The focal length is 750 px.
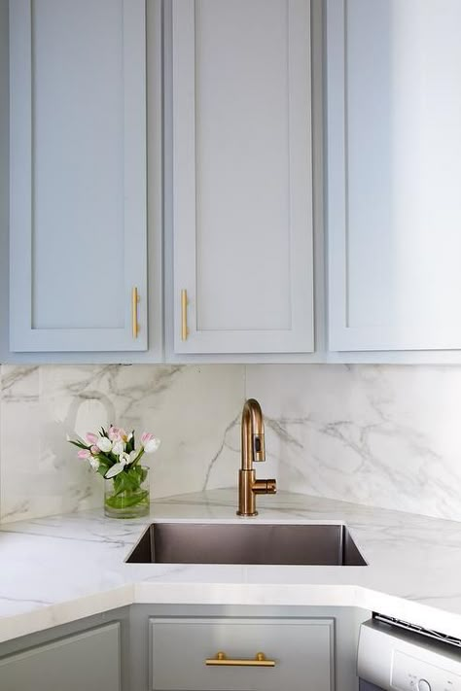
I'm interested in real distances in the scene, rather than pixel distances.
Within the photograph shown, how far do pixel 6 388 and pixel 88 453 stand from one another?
0.28m

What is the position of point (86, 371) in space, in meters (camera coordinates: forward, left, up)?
(2.14, 0.42, -0.08)

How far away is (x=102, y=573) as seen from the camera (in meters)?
1.53

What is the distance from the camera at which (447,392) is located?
197 centimetres

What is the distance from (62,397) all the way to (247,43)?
42.0 inches

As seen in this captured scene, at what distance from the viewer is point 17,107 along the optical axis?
1.89m

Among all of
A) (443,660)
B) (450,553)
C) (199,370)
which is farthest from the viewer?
(199,370)

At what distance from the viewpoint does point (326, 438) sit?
2295 millimetres

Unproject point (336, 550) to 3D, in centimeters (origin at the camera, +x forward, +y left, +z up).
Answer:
(196, -28, -54)

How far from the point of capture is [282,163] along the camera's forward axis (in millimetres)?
1877

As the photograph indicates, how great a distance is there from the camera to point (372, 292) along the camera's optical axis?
5.83 ft

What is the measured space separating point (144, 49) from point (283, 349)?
827mm

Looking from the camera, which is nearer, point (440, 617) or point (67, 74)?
point (440, 617)

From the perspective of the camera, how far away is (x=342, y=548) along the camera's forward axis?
1.95 m

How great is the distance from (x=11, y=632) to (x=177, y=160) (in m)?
1.14

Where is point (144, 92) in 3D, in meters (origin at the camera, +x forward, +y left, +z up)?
(1.86, 0.21, 0.63)

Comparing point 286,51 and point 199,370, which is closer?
point 286,51

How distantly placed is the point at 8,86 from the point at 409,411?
1.37m

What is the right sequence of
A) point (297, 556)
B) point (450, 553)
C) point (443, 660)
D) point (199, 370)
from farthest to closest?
point (199, 370) > point (297, 556) > point (450, 553) > point (443, 660)

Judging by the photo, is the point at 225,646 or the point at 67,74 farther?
the point at 67,74

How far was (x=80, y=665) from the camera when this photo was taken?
55.8 inches

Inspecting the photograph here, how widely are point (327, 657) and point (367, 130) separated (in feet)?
3.89

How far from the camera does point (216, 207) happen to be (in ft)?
6.13
